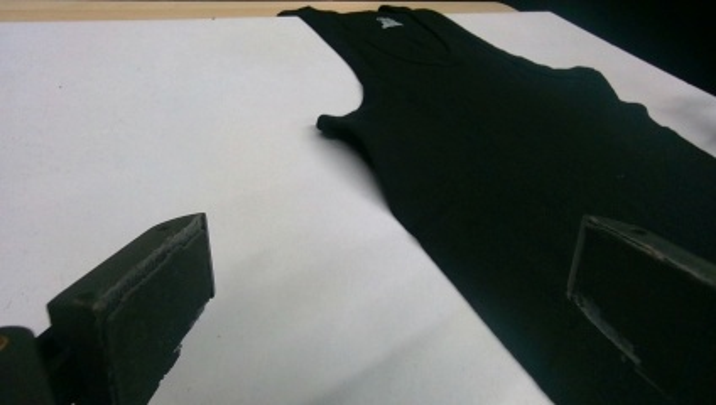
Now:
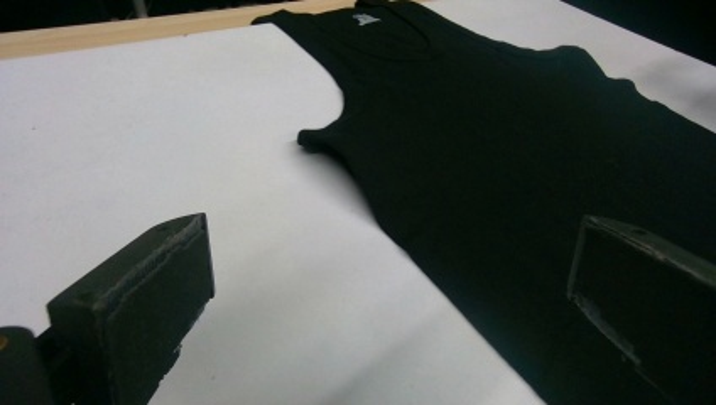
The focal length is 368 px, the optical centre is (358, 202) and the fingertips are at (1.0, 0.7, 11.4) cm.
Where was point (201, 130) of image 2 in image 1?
[222, 107]
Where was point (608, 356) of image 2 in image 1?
[609, 356]
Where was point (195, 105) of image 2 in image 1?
[217, 83]
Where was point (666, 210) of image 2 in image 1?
[672, 227]
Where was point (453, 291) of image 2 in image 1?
[463, 282]
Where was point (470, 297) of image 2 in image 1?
[479, 291]
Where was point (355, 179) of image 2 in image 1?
[370, 166]
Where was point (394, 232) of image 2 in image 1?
[406, 220]
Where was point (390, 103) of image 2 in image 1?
[409, 101]
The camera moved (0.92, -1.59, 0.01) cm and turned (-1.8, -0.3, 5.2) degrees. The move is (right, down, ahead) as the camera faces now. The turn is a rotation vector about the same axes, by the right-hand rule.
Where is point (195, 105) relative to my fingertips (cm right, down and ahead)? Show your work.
In image 1: (217, 83)
Lens distortion: small
Corrected for the turn = (217, 83) rotated by (1.8, 0.3, -5.2) degrees = (207, 84)
Shift in y = 84 − 105 = -21 px
Pixels from centre = 84 − 202 = -118 px
Depth = (focal length × move down − pixels from centre × move ahead) ÷ shift = (368 × (-1.59) − (-118) × 0.01) ÷ (-21) = (-585.12 − (-1.18)) ÷ (-21) = -583.94 ÷ (-21) = 27.8 cm
Right of the camera = (x − centre x) × depth ÷ focal length = (195 − 358) × 27.8 ÷ 368 = -12.3 cm
Down from the camera = (y − centre y) × depth ÷ focal length = (105 − 202) × 27.8 ÷ 368 = -7.3 cm
From the fingertips = (right, down, depth) − fingertips = (-12.3, -7.3, 27.8) − (1.0, 0.7, 11.4) = (-13.3, -8.0, 16.4) cm
Is that point where the fingertips would close? no
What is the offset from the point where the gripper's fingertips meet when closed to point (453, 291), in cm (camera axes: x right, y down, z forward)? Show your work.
In image 1: (463, 282)
Lens distortion: small
Corrected for the turn = (463, 282) rotated by (1.8, 0.3, -5.2) degrees = (471, 260)
Shift in y = 260 − 291 = -31 px
Pixels from centre = 260 − 202 = 58 px
Depth = (focal length × move down − pixels from centre × move ahead) ÷ shift = (368 × (-1.59) − 58 × 0.01) ÷ (-31) = (-585.12 − 0.58) ÷ (-31) = -585.7 ÷ (-31) = 18.9 cm
Right of the camera = (x − centre x) × depth ÷ focal length = (453 − 358) × 18.9 ÷ 368 = 4.9 cm
Down from the camera = (y − centre y) × depth ÷ focal length = (291 − 202) × 18.9 ÷ 368 = 4.6 cm
From the fingertips = (right, down, depth) − fingertips = (4.9, 4.6, 18.9) − (1.0, 0.7, 11.4) = (3.9, 3.9, 7.5) cm
Is that point where the fingertips would close? no
